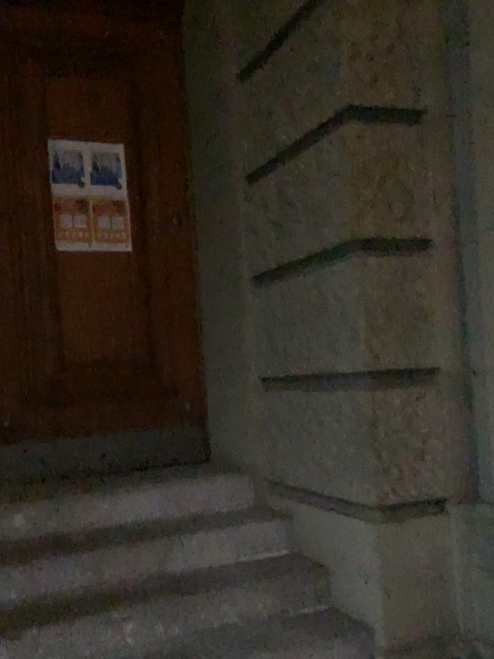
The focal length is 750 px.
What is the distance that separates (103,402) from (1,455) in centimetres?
60

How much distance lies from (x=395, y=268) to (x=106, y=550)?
1.68m

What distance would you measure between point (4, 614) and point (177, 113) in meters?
2.86

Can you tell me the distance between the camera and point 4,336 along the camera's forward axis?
392 cm

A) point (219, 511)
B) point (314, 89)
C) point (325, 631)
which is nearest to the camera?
point (325, 631)

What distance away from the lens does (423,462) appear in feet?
9.53

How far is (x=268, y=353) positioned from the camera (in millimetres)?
3563

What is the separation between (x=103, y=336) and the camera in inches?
163

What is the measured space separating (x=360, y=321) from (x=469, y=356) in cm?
49

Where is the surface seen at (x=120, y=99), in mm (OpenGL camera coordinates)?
(-716, 1304, -4273)

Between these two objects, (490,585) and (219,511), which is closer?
(490,585)

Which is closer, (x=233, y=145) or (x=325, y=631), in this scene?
(x=325, y=631)

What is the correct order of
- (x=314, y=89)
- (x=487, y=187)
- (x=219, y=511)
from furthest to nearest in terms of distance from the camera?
1. (x=219, y=511)
2. (x=314, y=89)
3. (x=487, y=187)

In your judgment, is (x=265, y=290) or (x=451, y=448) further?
(x=265, y=290)

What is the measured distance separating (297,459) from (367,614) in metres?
0.75

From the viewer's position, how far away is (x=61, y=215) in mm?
4075

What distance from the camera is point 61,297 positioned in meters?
4.04

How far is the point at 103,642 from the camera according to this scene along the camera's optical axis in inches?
104

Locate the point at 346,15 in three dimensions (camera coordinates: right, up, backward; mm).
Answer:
(394, 1247, -3006)

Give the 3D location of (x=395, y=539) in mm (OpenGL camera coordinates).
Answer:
(573, -811, -2861)

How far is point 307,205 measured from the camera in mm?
3167

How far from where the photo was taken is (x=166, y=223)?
169 inches

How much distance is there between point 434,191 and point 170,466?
6.88ft
